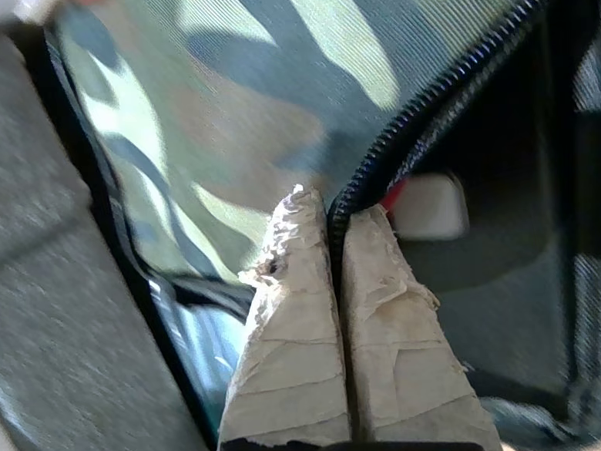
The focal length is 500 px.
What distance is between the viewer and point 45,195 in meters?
0.60

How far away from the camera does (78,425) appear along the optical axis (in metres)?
0.65

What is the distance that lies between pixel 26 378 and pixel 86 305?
11.3 cm

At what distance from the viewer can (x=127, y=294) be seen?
0.70m

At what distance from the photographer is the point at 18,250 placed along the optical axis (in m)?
0.61

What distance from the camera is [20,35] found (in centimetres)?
61.0

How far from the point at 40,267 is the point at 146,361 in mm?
201

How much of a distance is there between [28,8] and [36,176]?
20.2cm

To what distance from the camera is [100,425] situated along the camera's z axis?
26.38 inches

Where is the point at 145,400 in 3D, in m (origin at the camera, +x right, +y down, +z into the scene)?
(-0.225, 0.253, 0.712)

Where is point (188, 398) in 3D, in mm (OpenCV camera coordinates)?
(-172, 265, 757)

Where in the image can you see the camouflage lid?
(224, 79)

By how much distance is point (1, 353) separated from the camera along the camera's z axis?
23.45 inches

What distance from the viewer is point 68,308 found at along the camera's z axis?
0.65 m

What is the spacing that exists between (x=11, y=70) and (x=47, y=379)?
385 mm
